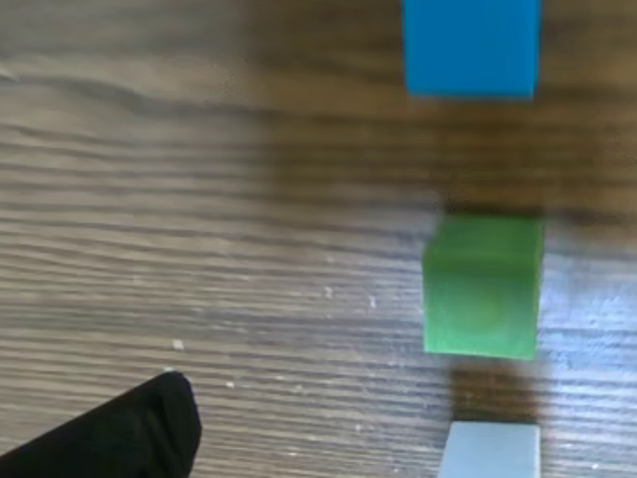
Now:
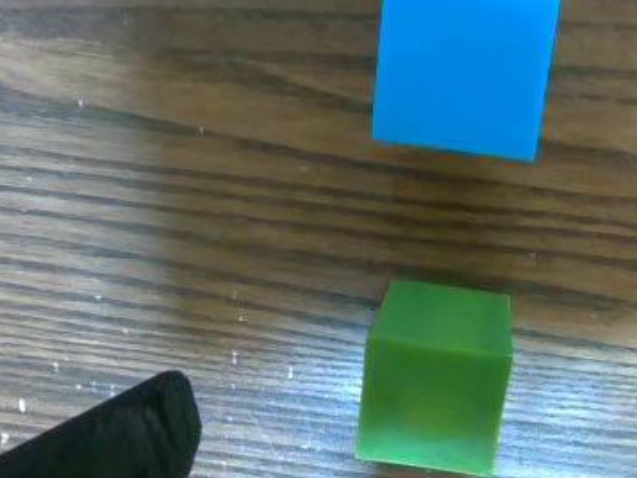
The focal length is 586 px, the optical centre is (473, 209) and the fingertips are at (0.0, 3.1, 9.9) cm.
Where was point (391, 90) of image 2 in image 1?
[420, 58]
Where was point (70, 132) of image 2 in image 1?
[194, 126]
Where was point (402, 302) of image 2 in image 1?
[451, 233]
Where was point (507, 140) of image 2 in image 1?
[507, 80]
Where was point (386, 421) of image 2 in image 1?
[445, 318]
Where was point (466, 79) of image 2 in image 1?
[472, 37]
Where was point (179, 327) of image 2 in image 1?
[285, 271]
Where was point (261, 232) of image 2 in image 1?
[341, 188]
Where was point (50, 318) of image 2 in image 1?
[192, 273]
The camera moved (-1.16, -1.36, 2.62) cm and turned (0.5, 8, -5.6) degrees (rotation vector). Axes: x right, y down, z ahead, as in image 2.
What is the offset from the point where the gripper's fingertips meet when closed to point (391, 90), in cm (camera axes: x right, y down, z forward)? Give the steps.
Match in image 1: (420, 58)
Lens distortion: small
Without the rotation = (420, 58) rotated by (-0.5, -8, 5.6) degrees = (351, 52)
Parallax in x = 351 - 391 = -40 px
Pixels from centre = 351 - 473 = -122 px
Depth = (focal length * move right - pixels from centre * move ahead) / parallax = (586 * (-1.16) - (-122) * 2.62) / (-40) = (-679.76 - (-319.64)) / (-40) = -360.12 / (-40) = 9.0 cm
Right of the camera = (x - centre x) * depth / focal length = (391 - 473) * 9.0 / 586 = -1.3 cm
Down from the camera = (y - centre y) * depth / focal length = (90 - 209) * 9.0 / 586 = -1.8 cm
Offset = (right, down, depth) - fingertips = (-1.3, -1.8, 9.0) - (0.0, 3.1, 9.9) = (-1.3, -4.9, -0.9) cm
Between the fingers? no
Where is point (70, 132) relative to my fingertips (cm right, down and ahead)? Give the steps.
Match in image 1: (194, 126)
Lens distortion: small
Without the rotation = (194, 126) rotated by (-0.5, -8, 5.6) degrees = (97, 92)
Parallax in y = 92 - 132 = -40 px
Pixels from centre = 92 - 209 = -117 px
Depth = (focal length * move down - pixels from centre * move ahead) / parallax = (586 * (-1.36) - (-117) * 2.62) / (-40) = (-796.96 - (-306.54)) / (-40) = -490.42 / (-40) = 12.3 cm
Right of the camera = (x - centre x) * depth / focal length = (70 - 473) * 12.3 / 586 = -8.5 cm
Down from the camera = (y - centre y) * depth / focal length = (132 - 209) * 12.3 / 586 = -1.6 cm
Offset = (right, down, depth) - fingertips = (-8.5, -1.6, 12.3) - (0.0, 3.1, 9.9) = (-8.5, -4.7, 2.4) cm
Between the fingers? no
